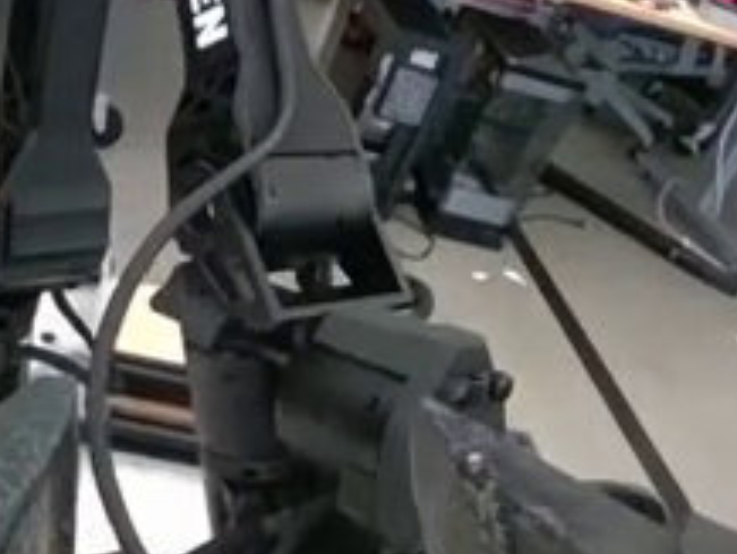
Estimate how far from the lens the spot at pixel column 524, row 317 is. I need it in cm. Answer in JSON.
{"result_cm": 281.0}
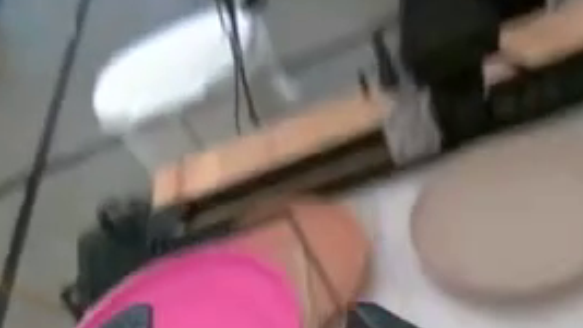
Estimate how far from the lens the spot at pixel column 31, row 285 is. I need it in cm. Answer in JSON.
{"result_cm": 223.1}
